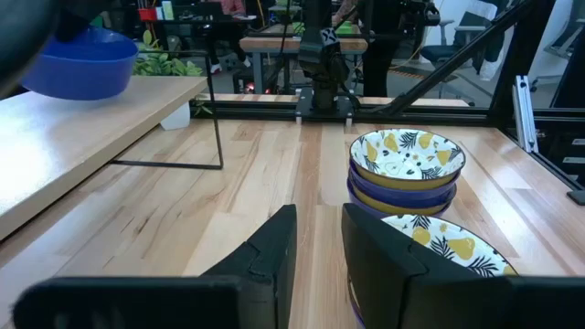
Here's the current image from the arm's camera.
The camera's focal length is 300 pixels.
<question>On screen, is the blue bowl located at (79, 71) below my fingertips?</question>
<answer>no</answer>
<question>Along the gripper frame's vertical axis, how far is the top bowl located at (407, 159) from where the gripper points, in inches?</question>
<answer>2.5 inches down</answer>
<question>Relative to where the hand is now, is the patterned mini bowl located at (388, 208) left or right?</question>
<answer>right</answer>
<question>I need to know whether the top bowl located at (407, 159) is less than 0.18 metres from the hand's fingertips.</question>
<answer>no</answer>
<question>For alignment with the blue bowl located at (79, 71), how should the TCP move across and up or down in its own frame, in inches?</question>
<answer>8.5 inches left, 1.8 inches up</answer>
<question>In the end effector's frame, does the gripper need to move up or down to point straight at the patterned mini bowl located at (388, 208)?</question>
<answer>down</answer>
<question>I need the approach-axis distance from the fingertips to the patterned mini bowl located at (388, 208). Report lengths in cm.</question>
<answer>17.7 centimetres</answer>
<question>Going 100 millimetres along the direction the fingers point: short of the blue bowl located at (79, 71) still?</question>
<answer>yes</answer>
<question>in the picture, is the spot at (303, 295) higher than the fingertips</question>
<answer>no</answer>
